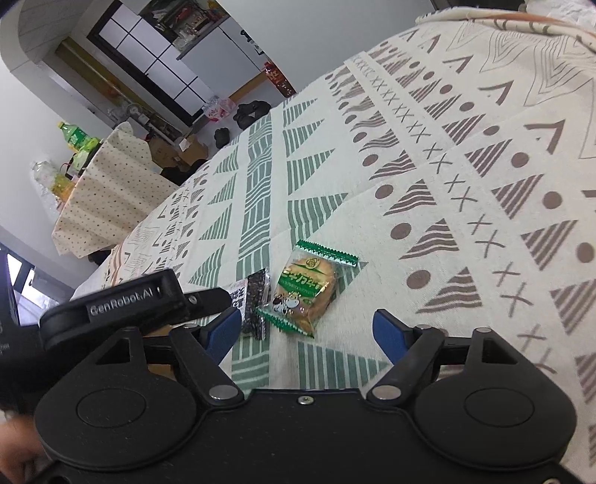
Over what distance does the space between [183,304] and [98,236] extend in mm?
973

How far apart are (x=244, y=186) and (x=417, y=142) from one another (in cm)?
26.9

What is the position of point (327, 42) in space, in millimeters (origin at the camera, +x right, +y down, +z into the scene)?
(109, -1027, 1139)

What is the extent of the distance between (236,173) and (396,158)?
0.30m

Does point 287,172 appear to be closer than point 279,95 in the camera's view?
Yes

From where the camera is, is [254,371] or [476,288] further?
[254,371]

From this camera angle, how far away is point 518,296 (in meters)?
0.13

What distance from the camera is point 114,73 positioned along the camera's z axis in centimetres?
221.5

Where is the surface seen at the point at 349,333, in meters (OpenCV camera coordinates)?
(0.032, 0.065, 0.195)

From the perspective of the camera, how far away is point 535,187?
0.15 m

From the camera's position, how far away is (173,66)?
2390 mm

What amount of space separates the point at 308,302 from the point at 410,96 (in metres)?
0.27

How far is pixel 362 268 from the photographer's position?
0.717 feet

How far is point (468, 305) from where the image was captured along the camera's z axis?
153mm

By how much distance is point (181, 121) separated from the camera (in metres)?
2.99

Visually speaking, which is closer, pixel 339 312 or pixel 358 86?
pixel 339 312

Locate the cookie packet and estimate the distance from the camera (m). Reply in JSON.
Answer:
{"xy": [306, 290], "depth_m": 0.216}

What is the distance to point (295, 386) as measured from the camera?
19.5 centimetres
